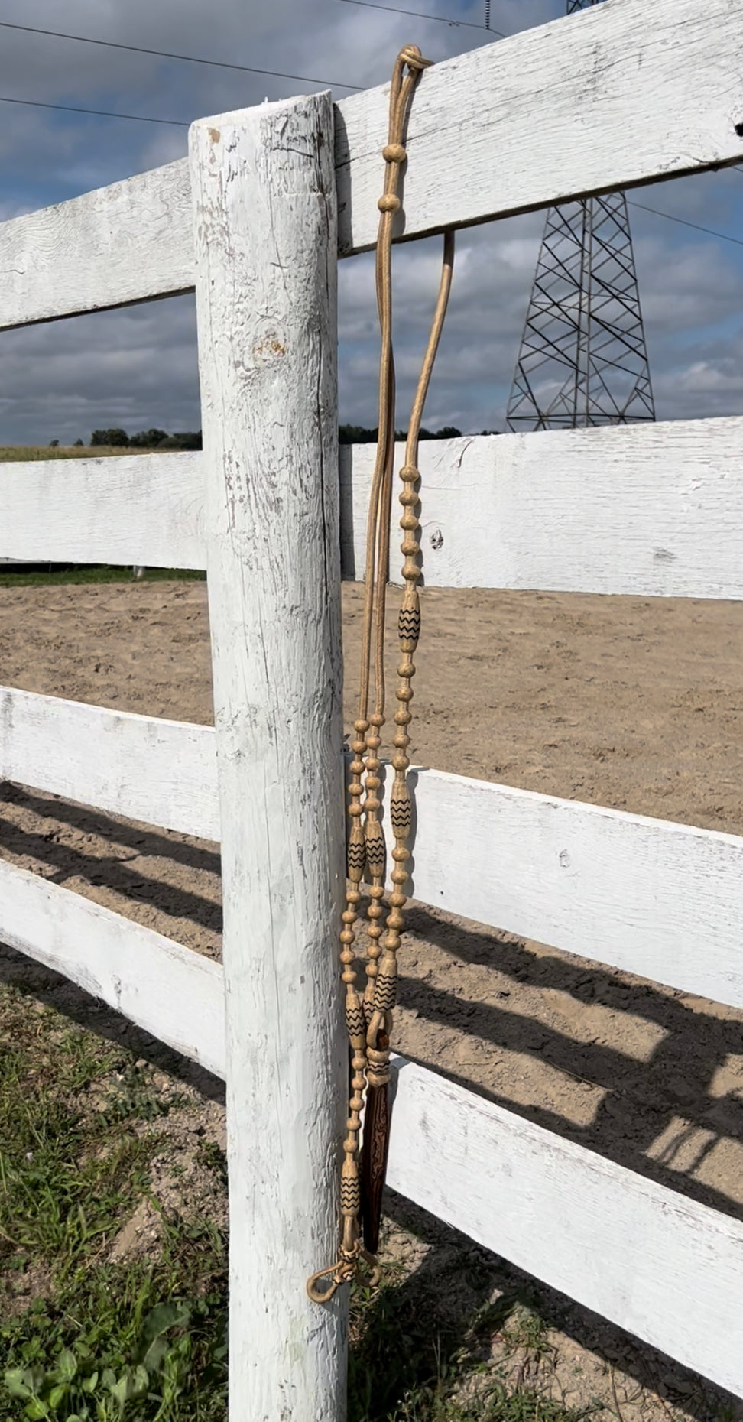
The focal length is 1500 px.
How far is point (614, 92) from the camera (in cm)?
111.7
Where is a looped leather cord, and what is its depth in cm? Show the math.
Position in the image: (367, 761)
Edge pixels: (350, 1281), (410, 44)
Apparent span = √((410 - 350)² + (1281 - 44)²) = 1238 px
Physical span ≈ 112.0 cm
Distance = focal length × physical span / apparent span = 1500 × 112.0 / 1238 = 135.7 cm
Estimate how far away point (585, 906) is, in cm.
127.5
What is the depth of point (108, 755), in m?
1.750
